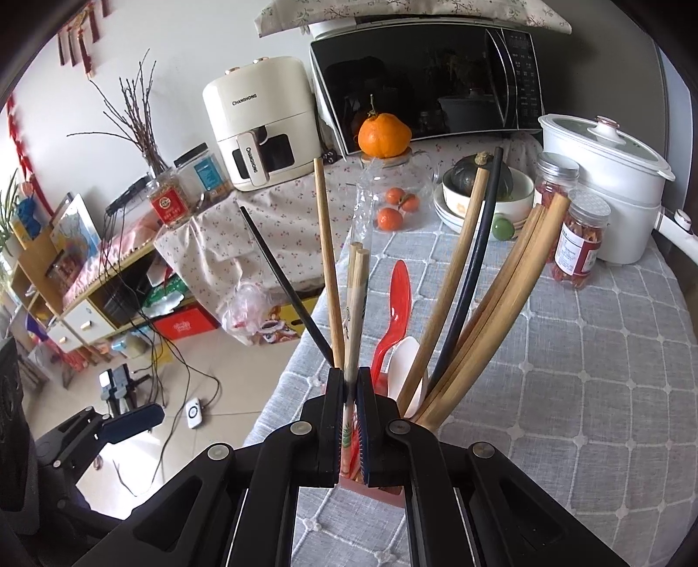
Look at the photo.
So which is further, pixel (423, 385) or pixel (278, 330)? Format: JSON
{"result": "pixel (278, 330)"}
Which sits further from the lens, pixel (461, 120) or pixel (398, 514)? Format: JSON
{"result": "pixel (461, 120)"}
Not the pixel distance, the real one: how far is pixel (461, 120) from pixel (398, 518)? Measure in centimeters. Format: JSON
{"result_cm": 61.1}
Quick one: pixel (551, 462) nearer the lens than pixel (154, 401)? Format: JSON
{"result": true}
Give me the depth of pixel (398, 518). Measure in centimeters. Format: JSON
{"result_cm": 17.1}
